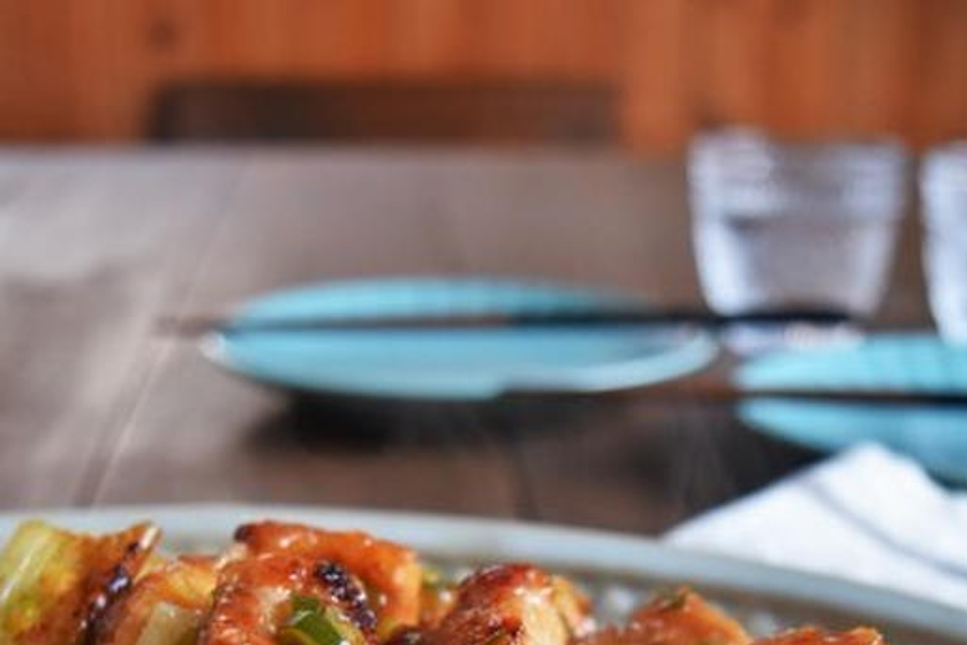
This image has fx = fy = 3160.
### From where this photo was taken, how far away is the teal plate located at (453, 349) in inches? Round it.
Approx. 39 in

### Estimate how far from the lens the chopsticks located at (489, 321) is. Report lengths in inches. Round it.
Approx. 37 in

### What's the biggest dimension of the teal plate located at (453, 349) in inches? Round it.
Approx. 6 in

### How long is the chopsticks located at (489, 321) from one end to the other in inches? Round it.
Approx. 8 in

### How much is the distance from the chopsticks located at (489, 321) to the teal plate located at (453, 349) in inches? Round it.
Approx. 2 in

